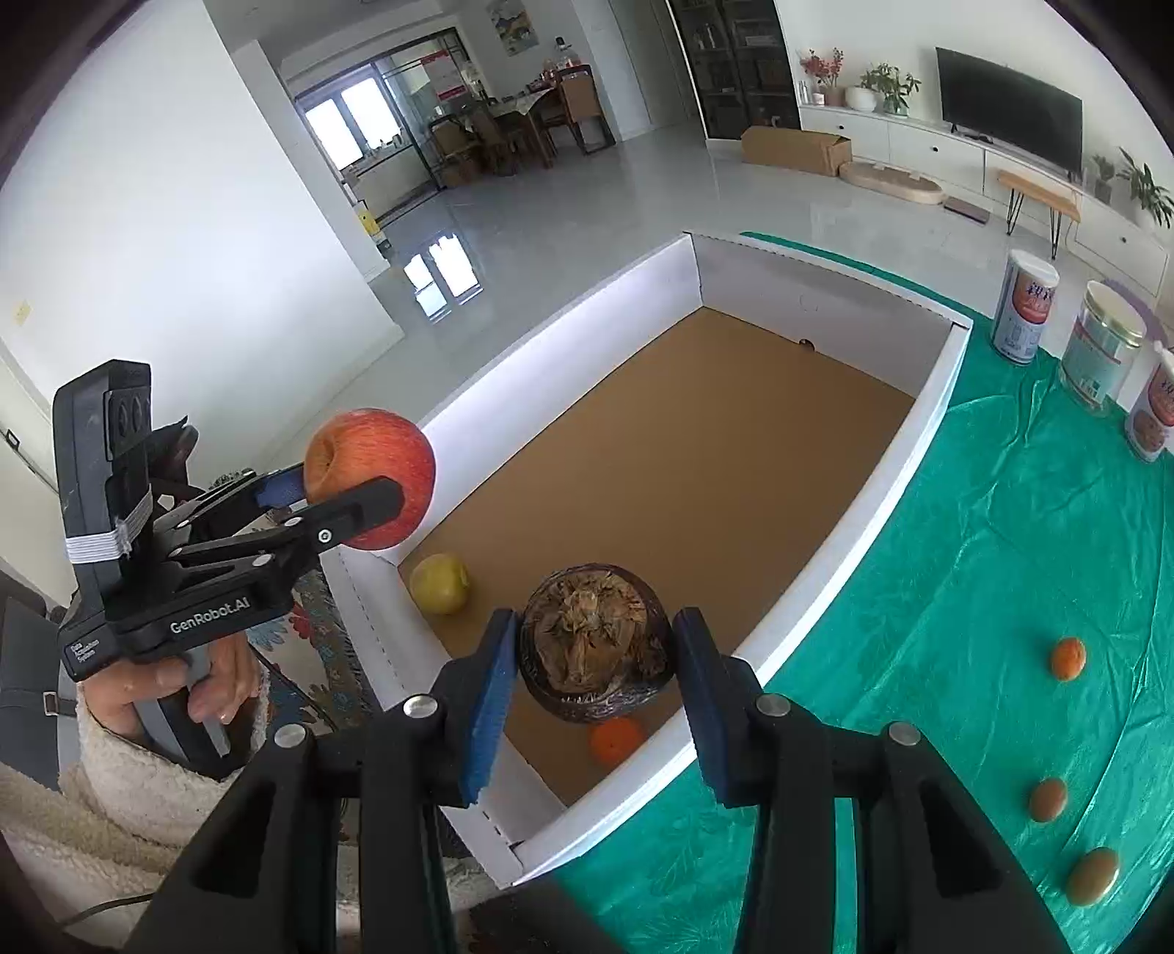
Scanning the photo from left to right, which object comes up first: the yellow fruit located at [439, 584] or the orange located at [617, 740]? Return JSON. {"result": "the yellow fruit"}
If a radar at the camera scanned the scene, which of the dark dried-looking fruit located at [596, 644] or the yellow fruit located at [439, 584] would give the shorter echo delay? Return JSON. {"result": "the dark dried-looking fruit"}
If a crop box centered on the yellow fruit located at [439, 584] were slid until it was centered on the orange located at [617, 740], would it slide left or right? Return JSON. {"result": "right"}
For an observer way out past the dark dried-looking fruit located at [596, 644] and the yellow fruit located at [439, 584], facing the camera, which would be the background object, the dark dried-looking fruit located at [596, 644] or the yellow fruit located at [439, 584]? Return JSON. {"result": "the dark dried-looking fruit"}
